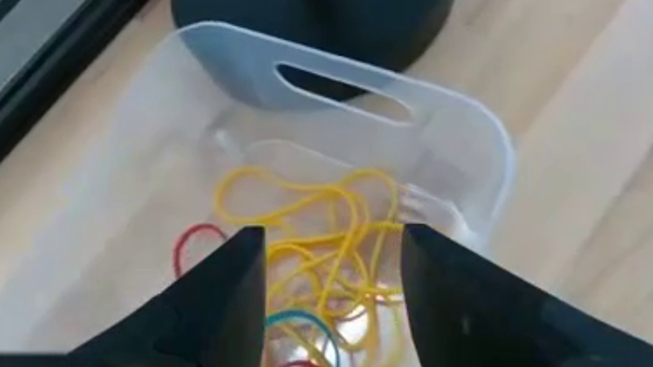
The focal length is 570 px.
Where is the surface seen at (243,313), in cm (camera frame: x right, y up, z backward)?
(-1.2, -1.8, -7.9)

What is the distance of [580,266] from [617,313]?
20 millimetres

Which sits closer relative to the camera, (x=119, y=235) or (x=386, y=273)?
(x=386, y=273)

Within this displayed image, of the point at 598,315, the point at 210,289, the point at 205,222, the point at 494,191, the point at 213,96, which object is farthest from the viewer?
the point at 213,96

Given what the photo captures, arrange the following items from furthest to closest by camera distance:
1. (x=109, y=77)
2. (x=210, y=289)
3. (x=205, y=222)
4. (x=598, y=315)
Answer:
(x=109, y=77)
(x=205, y=222)
(x=598, y=315)
(x=210, y=289)

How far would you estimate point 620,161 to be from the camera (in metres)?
0.24

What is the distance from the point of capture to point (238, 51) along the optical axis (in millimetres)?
223

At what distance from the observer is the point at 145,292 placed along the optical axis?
26.5 cm

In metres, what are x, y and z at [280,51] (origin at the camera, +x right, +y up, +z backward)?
(-0.018, 0.049, -0.208)

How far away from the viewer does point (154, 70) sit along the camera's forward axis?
1.027 feet

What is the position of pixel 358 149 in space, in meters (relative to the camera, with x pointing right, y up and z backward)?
(0.014, 0.016, -0.267)

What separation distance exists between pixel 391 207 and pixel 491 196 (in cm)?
4.2

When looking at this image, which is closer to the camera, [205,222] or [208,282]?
[208,282]

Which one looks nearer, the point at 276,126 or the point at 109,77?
the point at 276,126

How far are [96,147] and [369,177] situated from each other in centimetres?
15.4

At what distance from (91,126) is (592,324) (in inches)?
11.62

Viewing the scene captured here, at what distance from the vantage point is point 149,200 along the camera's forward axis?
0.28 m

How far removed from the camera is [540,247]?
234 mm

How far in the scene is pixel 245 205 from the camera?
268mm

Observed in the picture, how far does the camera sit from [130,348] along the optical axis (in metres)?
0.06

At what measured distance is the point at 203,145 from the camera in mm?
287

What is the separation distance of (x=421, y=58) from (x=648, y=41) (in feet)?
0.32

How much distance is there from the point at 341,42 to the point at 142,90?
4.82 inches
